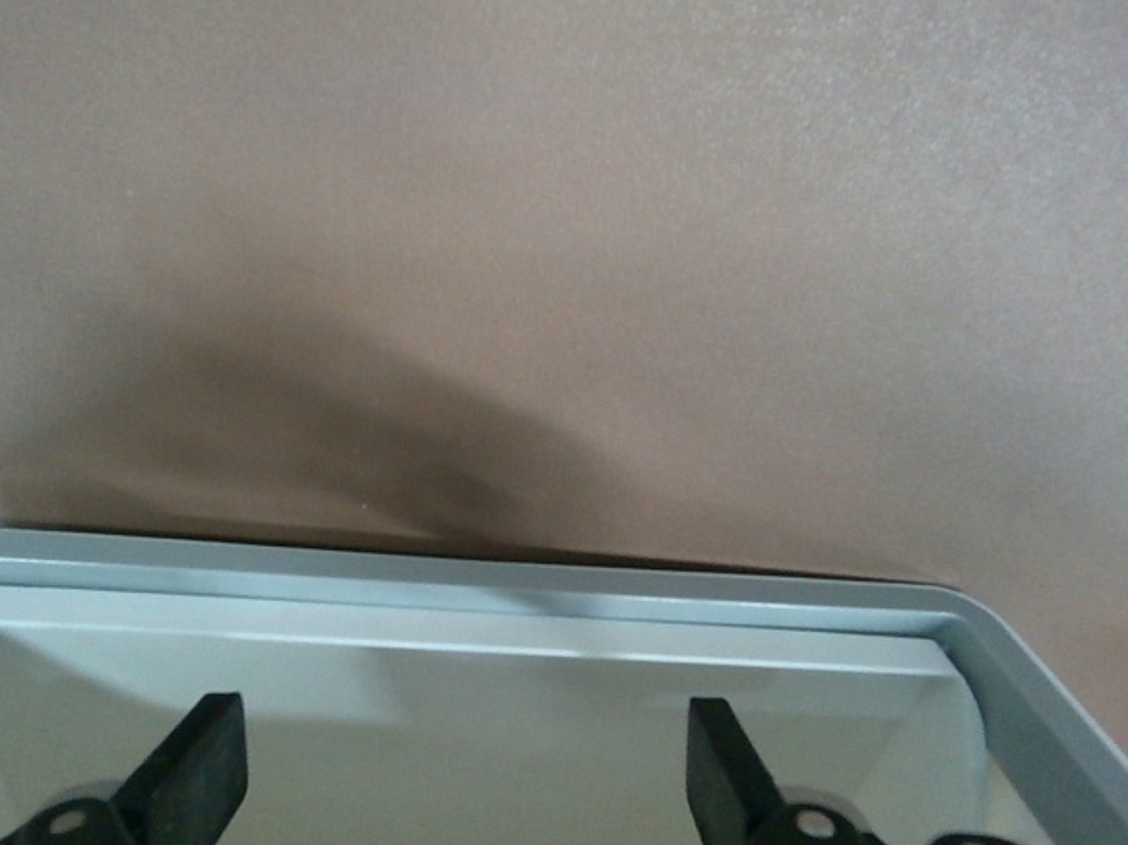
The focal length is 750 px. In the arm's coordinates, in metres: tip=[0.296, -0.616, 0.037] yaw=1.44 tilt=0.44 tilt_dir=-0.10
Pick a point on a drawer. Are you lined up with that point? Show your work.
Drawer: at (471, 609)
Where the gripper would land: (469, 670)
Gap right in the picture ≈ 0.002 m
Gap up in the picture ≈ 0.011 m
Picture right, in the arm's axes = (cos(yaw), sin(yaw)) = (cos(1.44), sin(1.44)) = (0.130, 0.991)
Picture up, in the arm's axes = (-sin(yaw), cos(yaw)) = (-0.991, 0.130)
Move = gap right × picture right + gap up × picture up = 0.002 × (0.130, 0.991) + 0.011 × (-0.991, 0.130) = (-0.011, 0.003) m
New position = tip + move = (0.296, -0.616) + (-0.011, 0.003) = (0.285, -0.613) m
Distance to move = √((-0.011)² + 0.003²) = 0.011 m
Lined up (within 0.02 m)? 0.011 < 0.02, so yes
